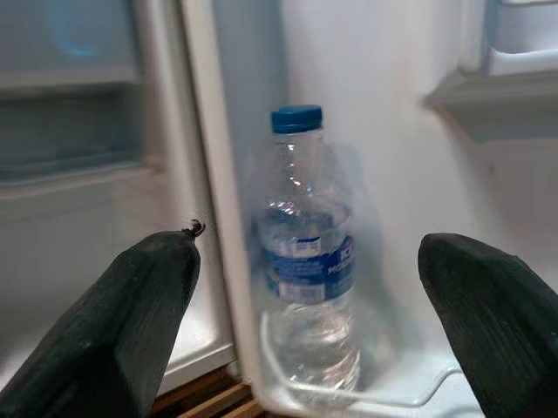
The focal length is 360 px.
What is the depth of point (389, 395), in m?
0.23
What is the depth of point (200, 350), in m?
0.34
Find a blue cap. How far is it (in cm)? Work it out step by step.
Position in the image: (291, 119)
Endpoints: (271, 121), (321, 117)
Size in the image = sqrt((321 - 271)^2 + (121 - 117)^2) = 50 px
Physical size: about 2.8 cm
Depth = focal length * physical size / size in the image = 360 * 2.8 / 50 = 20.2 cm
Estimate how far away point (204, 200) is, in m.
0.31
